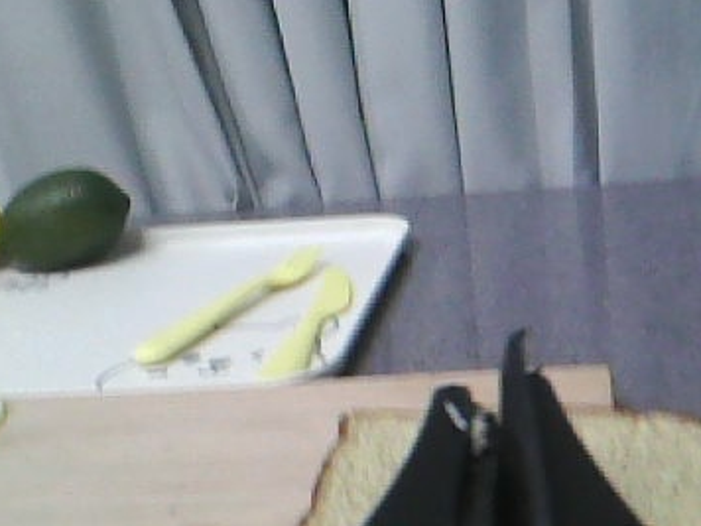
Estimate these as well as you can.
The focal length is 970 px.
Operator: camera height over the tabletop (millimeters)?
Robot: It's 197 mm up.
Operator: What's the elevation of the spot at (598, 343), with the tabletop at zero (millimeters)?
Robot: It's 0 mm up.
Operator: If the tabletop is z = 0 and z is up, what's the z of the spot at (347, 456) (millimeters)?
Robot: It's 35 mm up.
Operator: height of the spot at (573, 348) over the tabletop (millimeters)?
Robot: Its height is 0 mm.
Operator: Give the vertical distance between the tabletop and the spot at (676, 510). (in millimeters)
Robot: It's 33 mm up.
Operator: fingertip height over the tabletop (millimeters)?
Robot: The drop is 138 mm.
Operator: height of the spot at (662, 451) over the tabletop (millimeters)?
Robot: It's 34 mm up.
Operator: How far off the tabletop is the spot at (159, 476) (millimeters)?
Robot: Its height is 17 mm.
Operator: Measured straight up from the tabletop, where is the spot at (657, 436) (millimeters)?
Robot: Its height is 35 mm.
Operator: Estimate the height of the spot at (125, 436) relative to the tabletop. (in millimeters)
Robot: Its height is 18 mm.
